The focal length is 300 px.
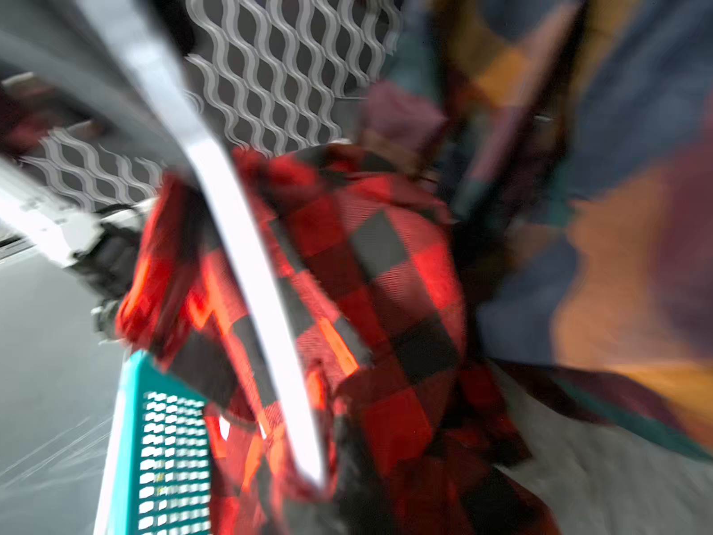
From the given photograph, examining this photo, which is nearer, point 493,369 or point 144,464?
point 144,464

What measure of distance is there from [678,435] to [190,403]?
1.341 feet

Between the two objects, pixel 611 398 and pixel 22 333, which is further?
pixel 22 333

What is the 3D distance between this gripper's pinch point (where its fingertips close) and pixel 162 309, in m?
0.094

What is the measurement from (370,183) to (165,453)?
0.317 m

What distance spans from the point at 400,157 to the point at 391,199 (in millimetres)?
94

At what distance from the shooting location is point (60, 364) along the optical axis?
17.65 inches

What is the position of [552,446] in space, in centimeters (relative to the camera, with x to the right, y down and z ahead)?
(18.6, 15.9, 30.2)

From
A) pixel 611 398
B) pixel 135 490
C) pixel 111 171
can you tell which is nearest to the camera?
pixel 611 398

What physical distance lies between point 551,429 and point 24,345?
787 millimetres

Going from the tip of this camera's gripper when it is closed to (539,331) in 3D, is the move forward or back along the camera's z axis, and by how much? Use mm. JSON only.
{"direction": "forward", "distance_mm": 64}

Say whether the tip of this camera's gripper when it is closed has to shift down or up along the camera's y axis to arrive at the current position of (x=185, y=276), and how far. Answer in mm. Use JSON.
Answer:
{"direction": "up", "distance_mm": 46}

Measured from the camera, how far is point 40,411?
411mm

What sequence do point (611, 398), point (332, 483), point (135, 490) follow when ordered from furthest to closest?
point (135, 490) > point (611, 398) > point (332, 483)

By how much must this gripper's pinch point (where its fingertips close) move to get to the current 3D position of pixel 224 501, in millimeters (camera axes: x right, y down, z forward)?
(-133, 179, 212)

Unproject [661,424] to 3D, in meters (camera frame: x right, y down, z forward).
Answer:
(0.148, 0.071, 0.158)

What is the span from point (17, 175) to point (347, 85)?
557 millimetres

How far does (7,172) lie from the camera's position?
0.302 metres

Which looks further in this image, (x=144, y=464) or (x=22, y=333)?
(x=22, y=333)

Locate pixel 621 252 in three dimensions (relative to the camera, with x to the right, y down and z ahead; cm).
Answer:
(9.7, -0.5, 11.8)

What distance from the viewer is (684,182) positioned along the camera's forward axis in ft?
0.330

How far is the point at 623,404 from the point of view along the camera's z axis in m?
0.172

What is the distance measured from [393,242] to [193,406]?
315 millimetres

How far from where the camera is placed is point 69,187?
59.1 centimetres

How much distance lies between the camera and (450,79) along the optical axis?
0.811ft

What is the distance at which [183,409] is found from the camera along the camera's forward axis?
0.336 metres

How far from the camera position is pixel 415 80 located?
253 millimetres
